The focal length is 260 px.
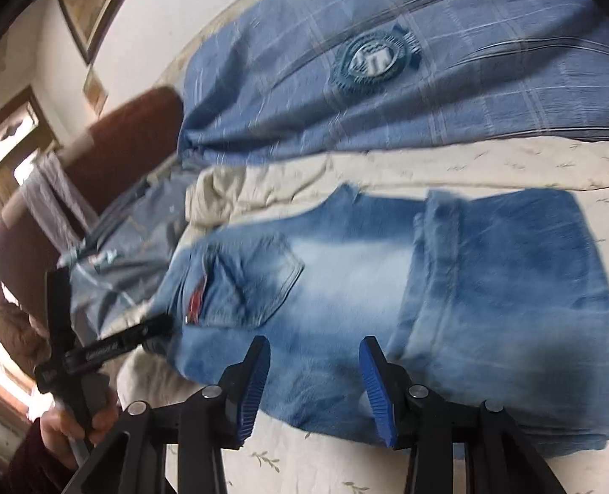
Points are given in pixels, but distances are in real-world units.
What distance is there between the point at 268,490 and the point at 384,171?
0.37 m

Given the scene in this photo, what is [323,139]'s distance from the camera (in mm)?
422

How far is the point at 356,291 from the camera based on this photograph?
19.0 cm

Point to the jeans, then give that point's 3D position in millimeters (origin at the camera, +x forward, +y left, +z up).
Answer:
[350, 279], at (200, -36, -25)

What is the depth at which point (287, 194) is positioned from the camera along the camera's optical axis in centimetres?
43.1

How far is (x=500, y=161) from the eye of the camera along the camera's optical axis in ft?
0.76

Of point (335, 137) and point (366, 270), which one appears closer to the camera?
point (366, 270)

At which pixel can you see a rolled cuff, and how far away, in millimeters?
(435,262), 163 millimeters

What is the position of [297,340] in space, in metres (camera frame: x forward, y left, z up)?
(0.181, 0.006, -0.068)

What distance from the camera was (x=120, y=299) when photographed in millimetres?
370

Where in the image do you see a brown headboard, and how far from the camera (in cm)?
(129,143), 76.1 cm

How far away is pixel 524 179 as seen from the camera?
19.5 cm

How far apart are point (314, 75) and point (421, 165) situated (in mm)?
265

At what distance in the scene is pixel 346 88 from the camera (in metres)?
0.35

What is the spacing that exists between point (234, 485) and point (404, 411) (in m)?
0.16

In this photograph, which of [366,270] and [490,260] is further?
[366,270]

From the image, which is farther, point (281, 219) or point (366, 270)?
point (281, 219)

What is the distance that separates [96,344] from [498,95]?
546 millimetres

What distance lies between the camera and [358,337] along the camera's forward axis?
0.536 feet

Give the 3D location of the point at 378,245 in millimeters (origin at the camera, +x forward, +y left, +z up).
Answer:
(217, -63, 2)
